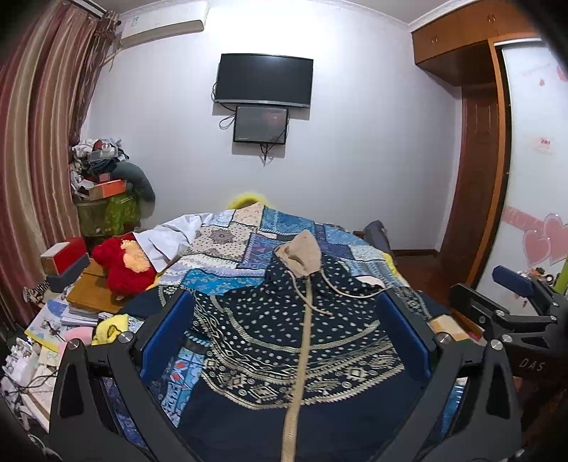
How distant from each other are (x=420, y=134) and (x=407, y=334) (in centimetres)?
230.1

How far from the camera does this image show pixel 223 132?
1.572 m

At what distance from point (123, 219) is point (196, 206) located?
649 millimetres

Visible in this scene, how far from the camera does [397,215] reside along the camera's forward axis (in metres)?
1.976

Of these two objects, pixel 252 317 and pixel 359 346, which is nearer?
pixel 359 346

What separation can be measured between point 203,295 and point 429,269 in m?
2.225

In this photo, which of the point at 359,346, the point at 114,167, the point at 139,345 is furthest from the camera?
the point at 114,167

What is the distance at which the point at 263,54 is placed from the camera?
4.333 feet

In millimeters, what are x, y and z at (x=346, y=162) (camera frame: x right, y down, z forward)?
(529, -567, 1752)

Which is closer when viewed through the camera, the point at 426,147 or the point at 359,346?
the point at 359,346

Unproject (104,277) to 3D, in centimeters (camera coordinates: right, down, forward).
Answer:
(-66.5, 18.1, 58.4)

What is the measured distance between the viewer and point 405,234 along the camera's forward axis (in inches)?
81.20

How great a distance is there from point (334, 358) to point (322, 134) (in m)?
1.678

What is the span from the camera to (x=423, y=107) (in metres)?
1.607

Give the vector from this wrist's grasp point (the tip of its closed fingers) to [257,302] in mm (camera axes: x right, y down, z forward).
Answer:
(-74, 166, 437)

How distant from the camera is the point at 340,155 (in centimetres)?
172.8

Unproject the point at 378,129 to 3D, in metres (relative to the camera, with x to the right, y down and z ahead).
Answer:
(0.843, -0.883, 1.669)

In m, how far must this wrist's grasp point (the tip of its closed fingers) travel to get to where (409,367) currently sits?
0.086

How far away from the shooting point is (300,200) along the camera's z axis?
1835 millimetres

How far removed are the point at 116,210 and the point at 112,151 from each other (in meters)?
0.493

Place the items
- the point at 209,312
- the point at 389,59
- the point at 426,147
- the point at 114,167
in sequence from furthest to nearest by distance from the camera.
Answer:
the point at 426,147
the point at 389,59
the point at 114,167
the point at 209,312

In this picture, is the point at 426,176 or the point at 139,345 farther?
the point at 426,176

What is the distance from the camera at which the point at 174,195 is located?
1698 mm

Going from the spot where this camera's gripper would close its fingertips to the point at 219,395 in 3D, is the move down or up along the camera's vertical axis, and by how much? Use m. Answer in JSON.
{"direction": "down", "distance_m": 0.264}

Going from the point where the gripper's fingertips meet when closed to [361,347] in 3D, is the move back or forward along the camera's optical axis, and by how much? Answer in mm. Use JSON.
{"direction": "forward", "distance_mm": 231}

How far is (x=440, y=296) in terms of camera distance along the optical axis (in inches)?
58.09

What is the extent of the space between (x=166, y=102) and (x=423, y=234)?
2.874 metres
